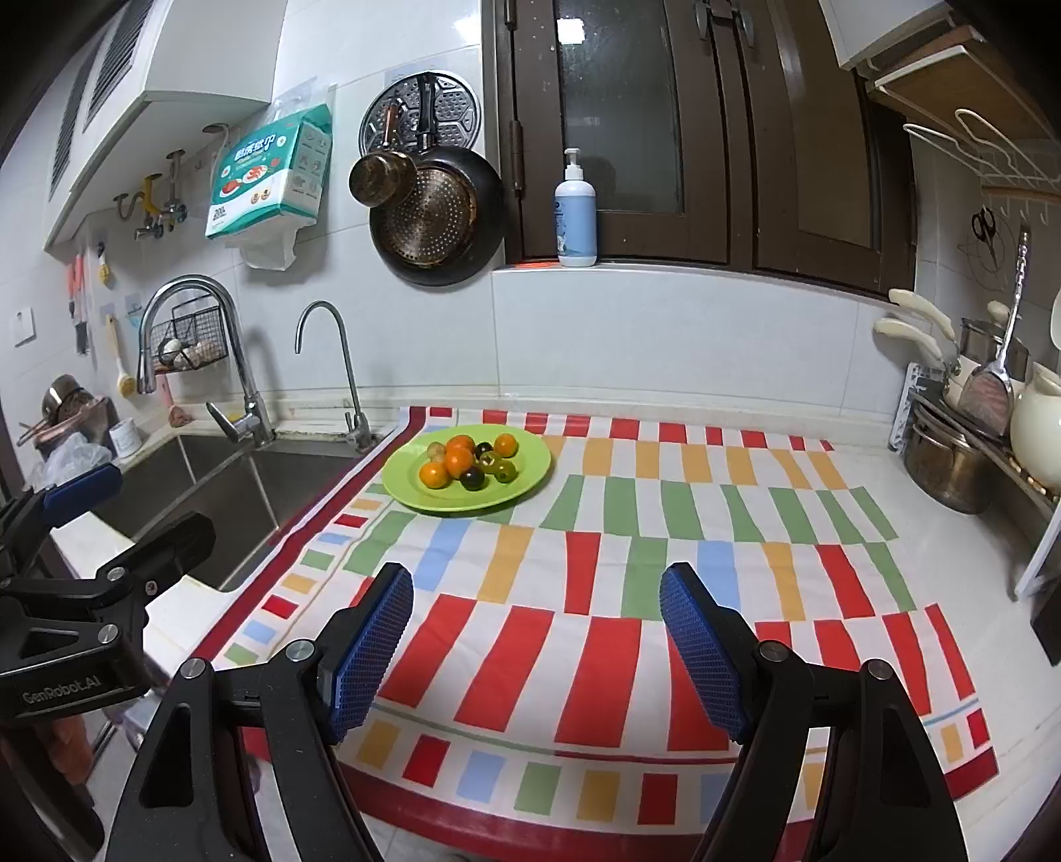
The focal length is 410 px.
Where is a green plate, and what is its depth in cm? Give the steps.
Position in the image: (532, 459)
Edge pixels: (382, 481), (550, 453)
Span in the image = √((550 − 382)² + (481 − 453)²) = 170 px
Real span ≈ 21.8 cm
Distance = focal length × real span / span in the image = 410 × 21.8 / 170 = 52.6 cm
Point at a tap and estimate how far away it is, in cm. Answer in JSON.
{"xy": [256, 423], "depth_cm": 66.0}
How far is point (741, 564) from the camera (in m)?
0.352
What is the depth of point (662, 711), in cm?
23.2
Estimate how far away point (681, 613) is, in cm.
10.0
